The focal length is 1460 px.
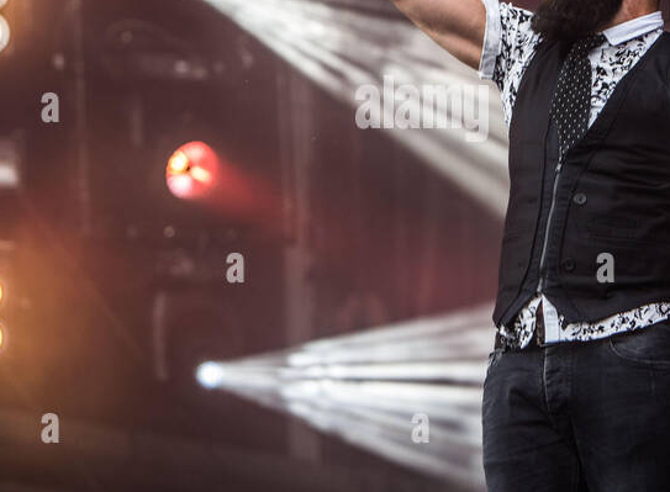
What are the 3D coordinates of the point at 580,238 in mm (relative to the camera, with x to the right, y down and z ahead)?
(478, -14, 2822)

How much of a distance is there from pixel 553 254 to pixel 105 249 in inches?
99.2

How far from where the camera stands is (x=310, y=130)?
5.06m

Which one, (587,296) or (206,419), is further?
(206,419)

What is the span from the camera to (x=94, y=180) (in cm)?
505

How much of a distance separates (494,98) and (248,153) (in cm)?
88

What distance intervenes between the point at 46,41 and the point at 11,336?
0.99m

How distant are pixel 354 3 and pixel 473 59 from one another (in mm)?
1947

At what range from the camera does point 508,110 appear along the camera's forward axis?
3.11 m

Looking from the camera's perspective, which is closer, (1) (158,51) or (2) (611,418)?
(2) (611,418)

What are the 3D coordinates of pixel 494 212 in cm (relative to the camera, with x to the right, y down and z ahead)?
(59, -12, 537)

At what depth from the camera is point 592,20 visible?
297 cm

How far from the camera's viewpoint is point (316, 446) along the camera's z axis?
205 inches

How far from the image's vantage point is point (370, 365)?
520cm

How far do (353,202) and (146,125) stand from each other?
774mm

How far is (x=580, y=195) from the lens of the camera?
284 centimetres

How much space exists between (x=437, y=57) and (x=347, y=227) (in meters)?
0.68

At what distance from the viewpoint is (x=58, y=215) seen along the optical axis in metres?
5.03

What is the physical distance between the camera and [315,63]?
5.08m

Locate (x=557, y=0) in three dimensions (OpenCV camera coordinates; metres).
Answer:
(0.46, -0.51, 2.97)
